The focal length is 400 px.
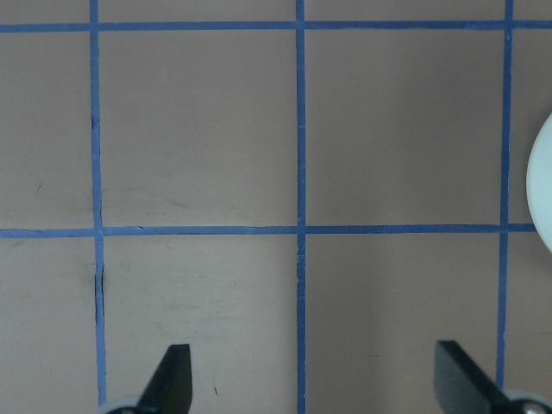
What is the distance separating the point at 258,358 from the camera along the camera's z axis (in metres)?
0.479

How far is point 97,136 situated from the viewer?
1.534ft

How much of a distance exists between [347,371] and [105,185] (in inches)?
14.28

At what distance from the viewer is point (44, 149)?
468 mm

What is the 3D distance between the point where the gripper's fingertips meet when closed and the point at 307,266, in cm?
31.5

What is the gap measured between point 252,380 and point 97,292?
21.3 centimetres

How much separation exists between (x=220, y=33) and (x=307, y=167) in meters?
0.186

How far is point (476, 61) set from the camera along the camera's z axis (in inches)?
18.29

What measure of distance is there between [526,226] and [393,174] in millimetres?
170

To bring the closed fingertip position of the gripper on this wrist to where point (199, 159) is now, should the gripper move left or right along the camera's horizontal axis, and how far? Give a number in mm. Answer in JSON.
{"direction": "left", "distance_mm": 106}

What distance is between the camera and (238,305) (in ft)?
1.562

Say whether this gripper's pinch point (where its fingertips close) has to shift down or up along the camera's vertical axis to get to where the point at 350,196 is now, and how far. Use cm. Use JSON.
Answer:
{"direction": "up", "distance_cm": 7.0}

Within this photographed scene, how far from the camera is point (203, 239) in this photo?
1.551 ft

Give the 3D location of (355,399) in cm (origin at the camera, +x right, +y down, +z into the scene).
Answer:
(9.2, 23.4, 48.1)

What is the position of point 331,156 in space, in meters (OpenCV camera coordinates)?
(0.061, -0.059, 0.469)

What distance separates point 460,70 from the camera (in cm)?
46.5

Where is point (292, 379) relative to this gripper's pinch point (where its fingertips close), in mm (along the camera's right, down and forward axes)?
(4, 149, 319)

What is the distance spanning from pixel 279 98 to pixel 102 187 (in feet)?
0.763

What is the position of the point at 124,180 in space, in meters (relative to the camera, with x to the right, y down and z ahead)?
(-0.183, -0.030, 0.470)

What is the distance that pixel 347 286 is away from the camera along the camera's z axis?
47.5 cm

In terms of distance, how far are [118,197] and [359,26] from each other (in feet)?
1.132

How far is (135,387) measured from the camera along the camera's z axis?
1.575 ft
